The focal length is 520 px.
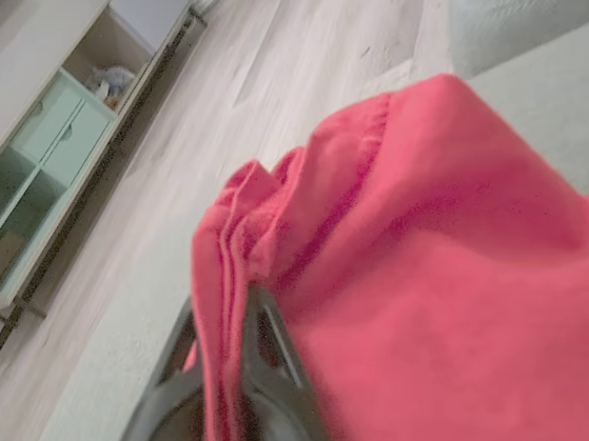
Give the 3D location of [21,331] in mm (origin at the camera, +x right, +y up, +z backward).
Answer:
(-1101, -445, -1953)

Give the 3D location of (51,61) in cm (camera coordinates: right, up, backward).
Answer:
(-119.1, 78.5, -248.4)

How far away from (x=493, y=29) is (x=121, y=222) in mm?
1652

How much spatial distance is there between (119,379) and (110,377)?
0.025m

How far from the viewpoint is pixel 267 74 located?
174.9cm

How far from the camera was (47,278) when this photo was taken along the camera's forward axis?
2.144 m

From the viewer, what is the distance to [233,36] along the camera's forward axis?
93.76 inches

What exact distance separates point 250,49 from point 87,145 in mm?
790

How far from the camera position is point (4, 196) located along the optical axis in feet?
6.567

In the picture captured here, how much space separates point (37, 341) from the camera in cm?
174.5

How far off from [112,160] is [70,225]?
41.1 centimetres

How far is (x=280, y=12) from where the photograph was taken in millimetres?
2091

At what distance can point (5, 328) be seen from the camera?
1.996m

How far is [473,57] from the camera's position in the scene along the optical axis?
46.2 cm

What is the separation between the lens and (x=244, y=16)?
245.8cm

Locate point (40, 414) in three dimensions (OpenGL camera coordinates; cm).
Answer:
(-71.1, -54.5, -134.5)
